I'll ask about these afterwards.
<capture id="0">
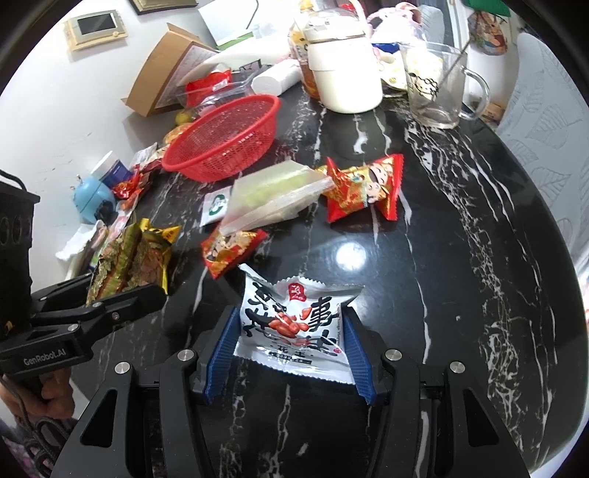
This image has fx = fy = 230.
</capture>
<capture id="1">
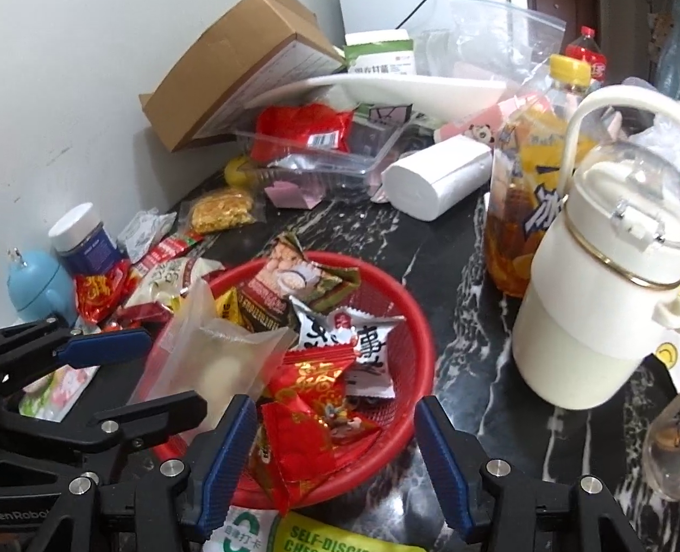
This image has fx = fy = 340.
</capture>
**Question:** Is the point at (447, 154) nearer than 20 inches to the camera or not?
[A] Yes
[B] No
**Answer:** [A] Yes

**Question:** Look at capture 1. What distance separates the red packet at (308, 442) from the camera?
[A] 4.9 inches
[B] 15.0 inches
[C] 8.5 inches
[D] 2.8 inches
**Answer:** [A] 4.9 inches

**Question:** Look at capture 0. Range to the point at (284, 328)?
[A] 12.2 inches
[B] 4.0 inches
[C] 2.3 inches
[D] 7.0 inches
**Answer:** [B] 4.0 inches

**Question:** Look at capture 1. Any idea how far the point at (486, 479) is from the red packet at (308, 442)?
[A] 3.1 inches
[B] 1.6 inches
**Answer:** [A] 3.1 inches

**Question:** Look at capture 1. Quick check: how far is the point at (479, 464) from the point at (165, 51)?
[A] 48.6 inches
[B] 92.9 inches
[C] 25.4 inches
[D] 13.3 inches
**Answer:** [C] 25.4 inches

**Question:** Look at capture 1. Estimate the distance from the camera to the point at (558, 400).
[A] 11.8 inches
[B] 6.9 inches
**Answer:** [B] 6.9 inches

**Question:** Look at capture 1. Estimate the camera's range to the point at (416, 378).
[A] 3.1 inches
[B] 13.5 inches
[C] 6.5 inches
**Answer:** [C] 6.5 inches

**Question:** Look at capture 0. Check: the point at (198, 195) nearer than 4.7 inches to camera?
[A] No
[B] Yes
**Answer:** [A] No

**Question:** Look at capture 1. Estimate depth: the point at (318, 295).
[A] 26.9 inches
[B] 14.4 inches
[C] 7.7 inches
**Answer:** [C] 7.7 inches

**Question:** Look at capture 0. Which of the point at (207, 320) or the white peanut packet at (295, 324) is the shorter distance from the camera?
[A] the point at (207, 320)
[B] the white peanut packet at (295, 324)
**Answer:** [B] the white peanut packet at (295, 324)

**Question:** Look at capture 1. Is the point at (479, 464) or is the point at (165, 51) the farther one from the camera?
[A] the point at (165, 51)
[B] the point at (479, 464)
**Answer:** [A] the point at (165, 51)

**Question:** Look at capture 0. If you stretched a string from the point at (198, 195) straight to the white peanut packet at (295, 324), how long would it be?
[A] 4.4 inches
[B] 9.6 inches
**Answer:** [B] 9.6 inches

